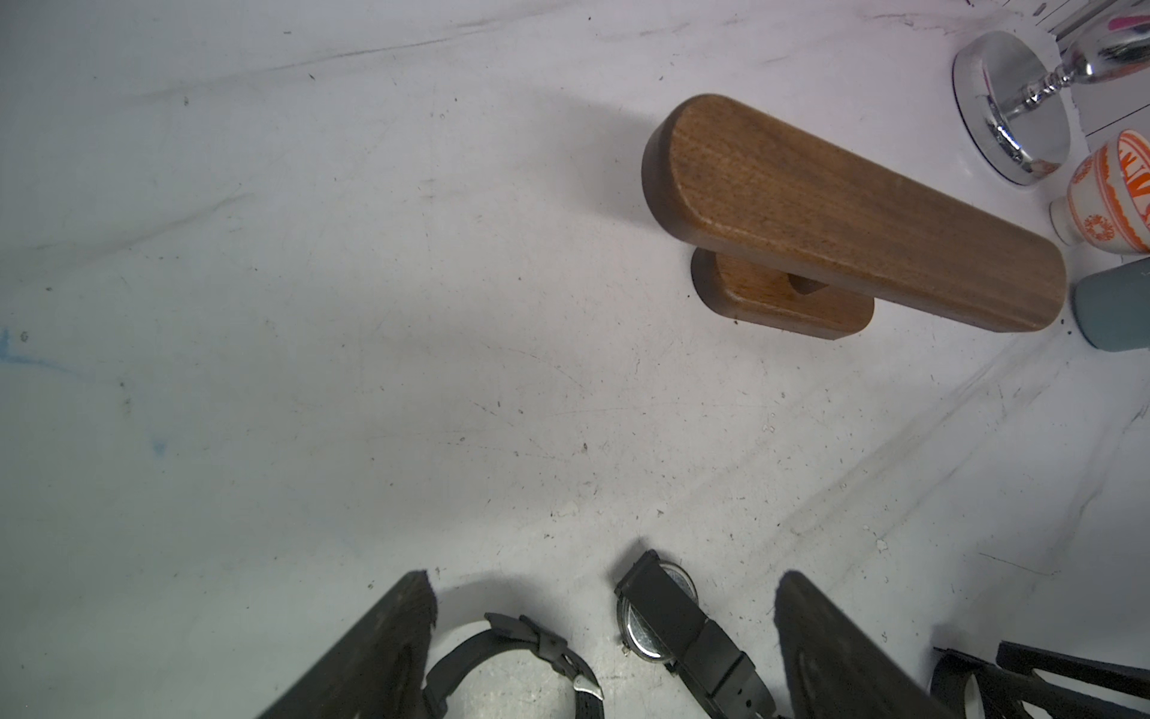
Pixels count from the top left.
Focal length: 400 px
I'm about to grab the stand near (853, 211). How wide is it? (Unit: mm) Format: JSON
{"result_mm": 96}
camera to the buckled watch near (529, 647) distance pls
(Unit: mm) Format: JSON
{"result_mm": 152}
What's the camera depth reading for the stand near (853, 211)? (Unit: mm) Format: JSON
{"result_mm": 163}
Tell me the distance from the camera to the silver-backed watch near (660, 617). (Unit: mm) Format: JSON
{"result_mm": 175}
